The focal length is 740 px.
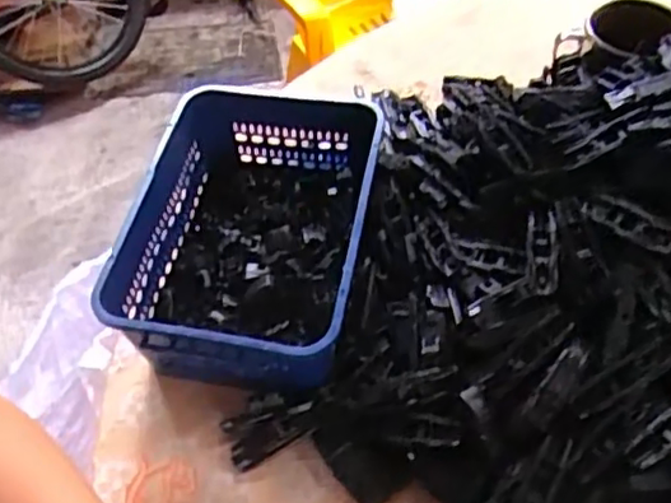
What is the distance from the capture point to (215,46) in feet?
7.476

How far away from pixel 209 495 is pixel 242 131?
0.321 meters

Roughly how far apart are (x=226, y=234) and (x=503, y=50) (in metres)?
0.407

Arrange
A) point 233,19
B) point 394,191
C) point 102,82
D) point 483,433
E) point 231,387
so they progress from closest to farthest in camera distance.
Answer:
point 483,433 < point 231,387 < point 394,191 < point 102,82 < point 233,19

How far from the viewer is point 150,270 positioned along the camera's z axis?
0.593m

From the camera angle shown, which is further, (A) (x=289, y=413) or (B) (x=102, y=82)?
(B) (x=102, y=82)

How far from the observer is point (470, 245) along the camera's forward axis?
1.990 feet

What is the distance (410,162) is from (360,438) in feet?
0.852

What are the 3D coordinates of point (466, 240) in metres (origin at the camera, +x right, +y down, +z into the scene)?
(0.108, -0.009, 0.609)

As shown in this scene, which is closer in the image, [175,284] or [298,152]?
[175,284]

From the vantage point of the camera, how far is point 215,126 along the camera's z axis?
26.23 inches

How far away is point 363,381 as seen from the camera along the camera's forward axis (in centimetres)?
54.5

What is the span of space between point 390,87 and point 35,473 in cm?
56.8

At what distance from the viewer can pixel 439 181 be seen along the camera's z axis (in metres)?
0.658

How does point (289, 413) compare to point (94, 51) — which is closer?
point (289, 413)

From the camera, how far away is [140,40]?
2.227 metres

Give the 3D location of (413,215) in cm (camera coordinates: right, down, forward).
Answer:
(6.8, -3.1, 64.2)

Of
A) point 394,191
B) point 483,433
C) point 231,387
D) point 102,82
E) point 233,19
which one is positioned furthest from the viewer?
point 233,19

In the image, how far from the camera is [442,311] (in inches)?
22.54

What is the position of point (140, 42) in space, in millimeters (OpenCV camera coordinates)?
(-576, -617, 2210)

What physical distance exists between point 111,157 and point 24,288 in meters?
0.434

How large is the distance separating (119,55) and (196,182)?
5.189 feet

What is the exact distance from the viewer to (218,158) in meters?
0.690
